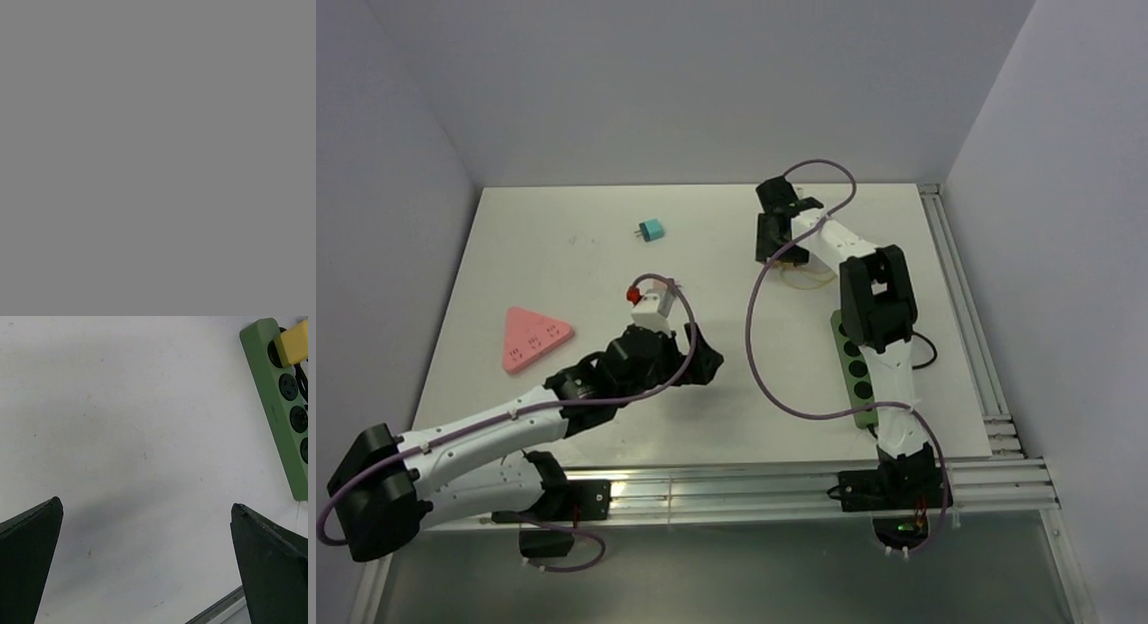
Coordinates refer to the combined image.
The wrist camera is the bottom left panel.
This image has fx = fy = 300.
Along the camera's viewing axis, the yellow adapter seen at x=301, y=340 is 34 cm out.
In the gripper's forward direction, the gap from the tips to the green power strip seen at x=290, y=412 measures 22 cm.
The side-to-side move that centers the gripper on the green power strip seen at x=290, y=412 is 18 cm to the right.
